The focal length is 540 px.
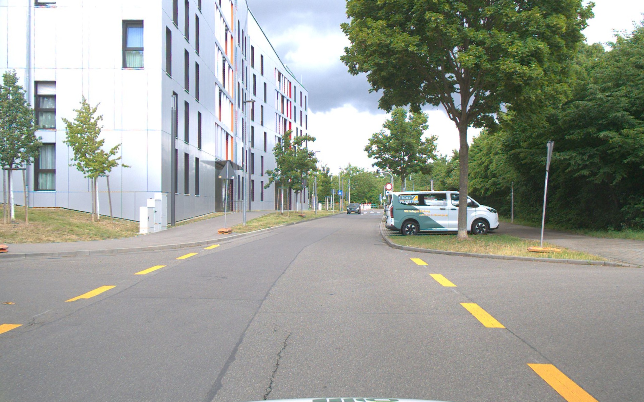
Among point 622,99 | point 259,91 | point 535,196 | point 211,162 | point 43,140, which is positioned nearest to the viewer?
point 622,99

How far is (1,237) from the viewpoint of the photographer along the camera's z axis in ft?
59.5

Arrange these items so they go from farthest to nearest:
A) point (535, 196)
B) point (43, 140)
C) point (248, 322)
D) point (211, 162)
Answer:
point (211, 162)
point (535, 196)
point (43, 140)
point (248, 322)

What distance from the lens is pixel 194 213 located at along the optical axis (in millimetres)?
32297

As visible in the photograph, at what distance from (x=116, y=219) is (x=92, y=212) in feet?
3.94

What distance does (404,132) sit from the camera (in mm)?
43629

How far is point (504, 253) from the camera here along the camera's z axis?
48.5ft

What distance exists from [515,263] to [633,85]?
41.0 feet

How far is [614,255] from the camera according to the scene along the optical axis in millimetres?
14068

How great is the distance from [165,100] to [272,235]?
823 centimetres

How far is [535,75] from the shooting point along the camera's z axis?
14538mm

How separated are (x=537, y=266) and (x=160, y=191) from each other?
18.7 meters

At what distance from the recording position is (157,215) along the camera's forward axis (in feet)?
75.7

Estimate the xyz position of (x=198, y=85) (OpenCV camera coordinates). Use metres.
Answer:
(-8.16, -6.76, 34.17)

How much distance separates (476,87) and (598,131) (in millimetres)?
6302

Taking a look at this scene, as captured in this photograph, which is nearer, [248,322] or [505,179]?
[248,322]

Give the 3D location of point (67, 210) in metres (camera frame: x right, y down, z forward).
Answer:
(-12.31, 0.57, 25.68)

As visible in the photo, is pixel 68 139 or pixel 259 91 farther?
pixel 259 91

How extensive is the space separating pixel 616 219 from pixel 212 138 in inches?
1005

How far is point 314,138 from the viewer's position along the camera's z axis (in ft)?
135

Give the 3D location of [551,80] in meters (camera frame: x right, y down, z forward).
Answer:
(7.27, -3.65, 17.58)

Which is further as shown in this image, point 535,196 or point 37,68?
point 535,196

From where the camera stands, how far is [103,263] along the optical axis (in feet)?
44.6
